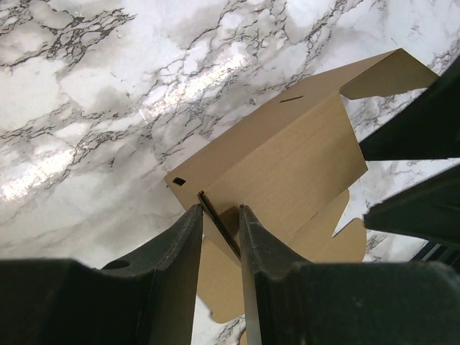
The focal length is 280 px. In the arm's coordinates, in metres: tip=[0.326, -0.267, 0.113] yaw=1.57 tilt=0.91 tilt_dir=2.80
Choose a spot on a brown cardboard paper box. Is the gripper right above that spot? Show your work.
Brown cardboard paper box: at (288, 162)
Spot straight below the gripper: (219, 211)
Gap right in the image: about 0.041 m
Gap up in the image: about 0.026 m
Image right, in the arm's axes = (cos(yaw), sin(yaw)) = (cos(1.57), sin(1.57)) = (0.001, 1.000)
Image up, in the arm's axes = (-sin(yaw), cos(yaw)) = (-1.000, 0.001)
Move = gap right * image right + gap up * image up = 0.041 * (0.001, 1.000) + 0.026 * (-1.000, 0.001) = (-0.026, 0.041) m
Goal = tip + move = (0.326, -0.267) + (-0.026, 0.041) = (0.300, -0.226) m
Distance to move = sqrt((-0.026)^2 + 0.041^2) = 0.049 m
Lined up (within 0.02 m)? 0.049 >= 0.02, so no
